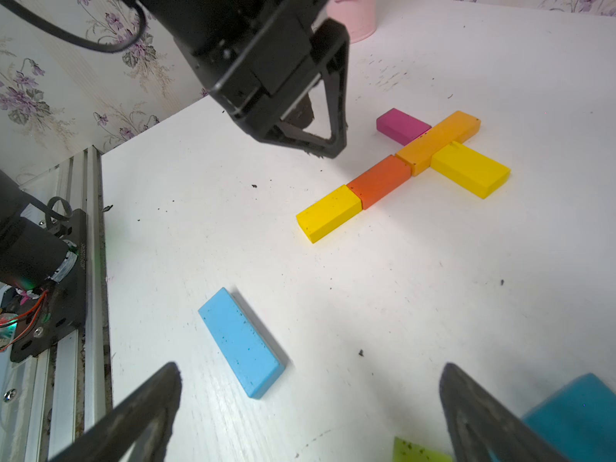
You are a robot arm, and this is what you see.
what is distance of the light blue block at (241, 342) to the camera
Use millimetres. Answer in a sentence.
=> From the viewpoint of this photo, the light blue block at (241, 342) is 200 mm away.
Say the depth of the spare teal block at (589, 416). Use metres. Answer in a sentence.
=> The estimated depth of the spare teal block at (589, 416) from the camera is 0.134 m.
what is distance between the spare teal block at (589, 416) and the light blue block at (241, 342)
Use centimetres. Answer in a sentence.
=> The straight-line distance between the spare teal block at (589, 416) and the light blue block at (241, 342) is 20.7 cm.
